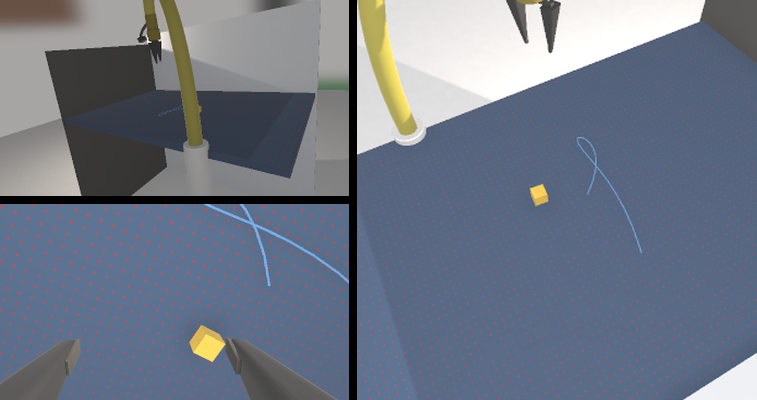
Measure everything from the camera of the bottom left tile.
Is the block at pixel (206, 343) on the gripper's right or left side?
right
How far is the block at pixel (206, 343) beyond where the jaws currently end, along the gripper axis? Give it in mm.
274 millimeters
